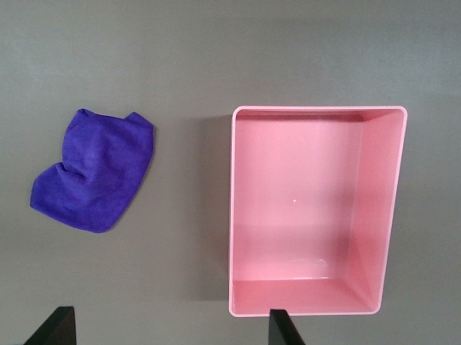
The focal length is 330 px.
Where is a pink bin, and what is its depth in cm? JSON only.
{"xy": [315, 170], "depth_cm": 56.1}
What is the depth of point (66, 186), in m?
0.553
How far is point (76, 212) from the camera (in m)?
0.573
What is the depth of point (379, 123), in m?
0.508
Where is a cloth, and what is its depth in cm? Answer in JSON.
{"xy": [86, 190], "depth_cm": 54.1}
